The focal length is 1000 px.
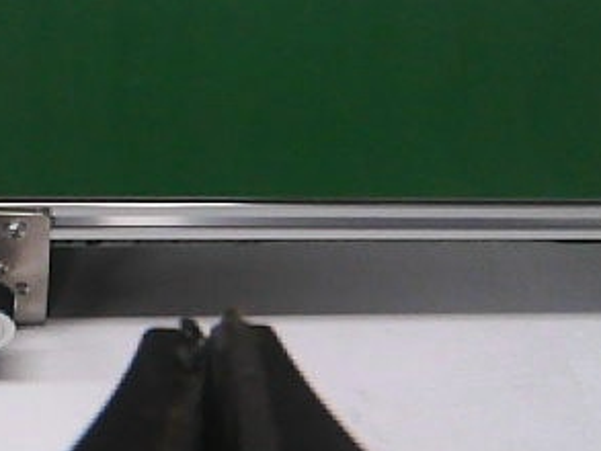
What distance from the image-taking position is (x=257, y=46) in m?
0.418

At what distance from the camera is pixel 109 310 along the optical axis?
0.405 m

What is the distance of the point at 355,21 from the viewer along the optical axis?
44.0cm

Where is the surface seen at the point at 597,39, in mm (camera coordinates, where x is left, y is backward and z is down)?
(-132, -460, -83)

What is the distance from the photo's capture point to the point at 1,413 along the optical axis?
1.205ft

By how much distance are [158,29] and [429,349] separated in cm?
17.3

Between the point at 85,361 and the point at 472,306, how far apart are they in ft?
0.546

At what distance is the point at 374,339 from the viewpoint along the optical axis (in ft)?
1.382

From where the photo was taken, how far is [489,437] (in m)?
0.402

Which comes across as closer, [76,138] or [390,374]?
[76,138]

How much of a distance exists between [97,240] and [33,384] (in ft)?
0.201

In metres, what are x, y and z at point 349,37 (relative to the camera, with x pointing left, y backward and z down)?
(-0.021, -0.433, -0.081)

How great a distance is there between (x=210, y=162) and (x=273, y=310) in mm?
80

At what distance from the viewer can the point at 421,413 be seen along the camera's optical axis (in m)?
0.404

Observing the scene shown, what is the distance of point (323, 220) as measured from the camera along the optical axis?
1.222 feet

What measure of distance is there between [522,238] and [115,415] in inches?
12.80

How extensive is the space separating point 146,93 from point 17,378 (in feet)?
0.393

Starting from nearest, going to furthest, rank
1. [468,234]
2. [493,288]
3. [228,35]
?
[468,234] < [228,35] < [493,288]

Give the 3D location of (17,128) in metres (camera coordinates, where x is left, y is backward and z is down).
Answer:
(0.105, -0.364, -0.036)

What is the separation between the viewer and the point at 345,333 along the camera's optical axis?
1.381ft

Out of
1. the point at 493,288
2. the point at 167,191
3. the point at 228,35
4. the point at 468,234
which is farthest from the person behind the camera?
the point at 493,288

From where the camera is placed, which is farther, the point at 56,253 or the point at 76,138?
the point at 56,253

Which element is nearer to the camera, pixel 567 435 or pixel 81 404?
pixel 81 404
